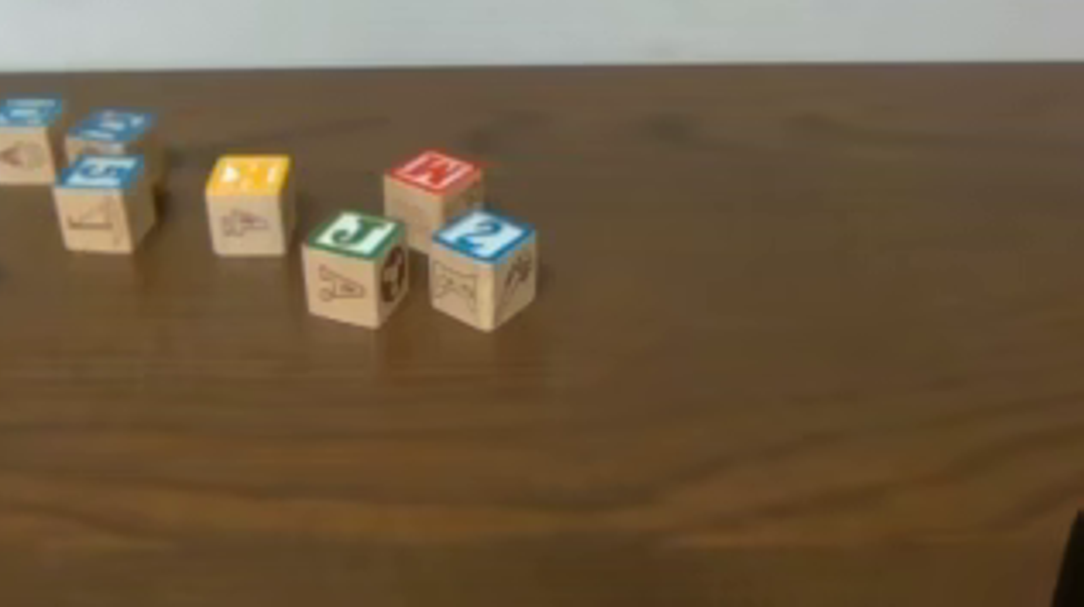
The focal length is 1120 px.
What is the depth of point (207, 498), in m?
0.339
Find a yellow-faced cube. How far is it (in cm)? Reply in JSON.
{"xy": [248, 186], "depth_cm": 44.3}
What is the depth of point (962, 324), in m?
0.409
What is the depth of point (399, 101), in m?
0.586
